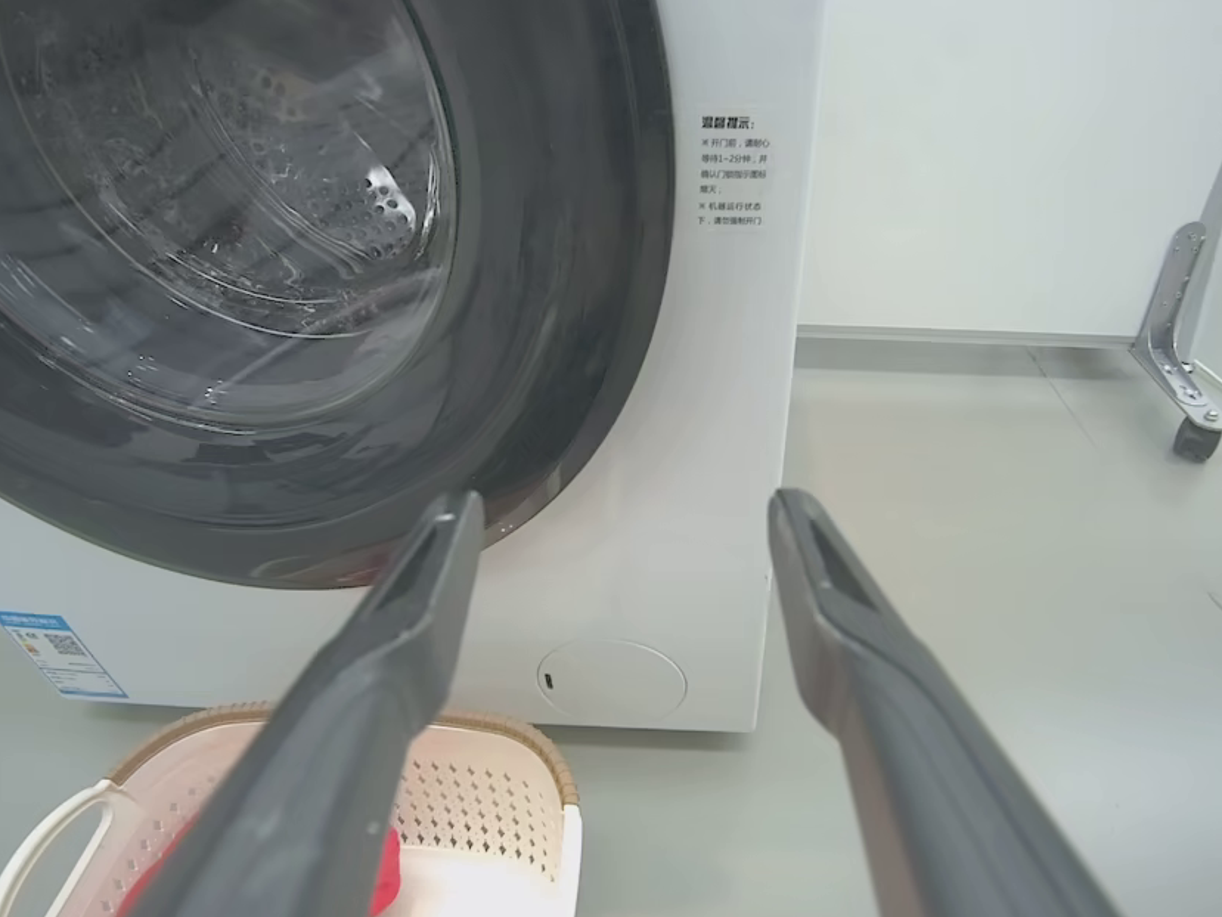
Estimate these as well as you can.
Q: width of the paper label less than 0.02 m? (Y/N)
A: N
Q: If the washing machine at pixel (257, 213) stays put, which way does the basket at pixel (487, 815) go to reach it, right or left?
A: Left
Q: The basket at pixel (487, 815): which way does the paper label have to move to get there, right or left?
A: Left
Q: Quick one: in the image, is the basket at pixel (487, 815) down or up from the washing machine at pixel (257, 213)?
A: Down
